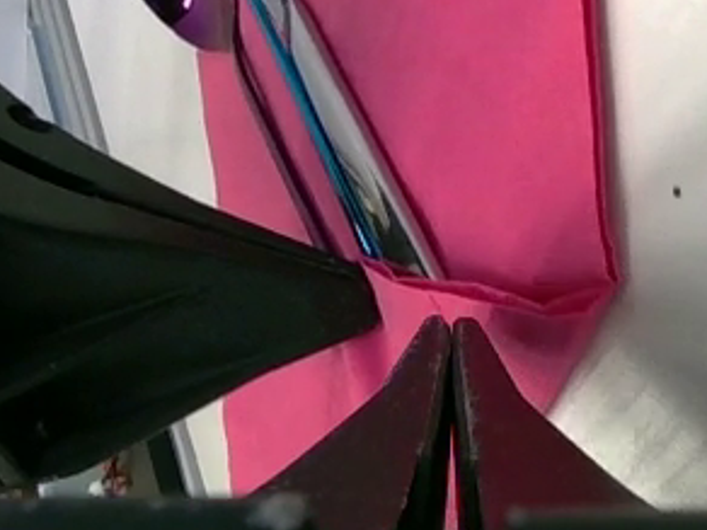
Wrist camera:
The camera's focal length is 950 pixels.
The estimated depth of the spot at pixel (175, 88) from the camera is 35.6 centimetres.
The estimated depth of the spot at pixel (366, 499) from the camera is 8.1 centimetres.
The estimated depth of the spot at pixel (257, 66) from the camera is 26.6 centimetres.
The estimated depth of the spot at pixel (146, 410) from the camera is 21.1 centimetres.
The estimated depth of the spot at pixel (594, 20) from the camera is 13.5 centimetres.
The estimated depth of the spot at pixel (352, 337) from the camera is 21.0 centimetres.
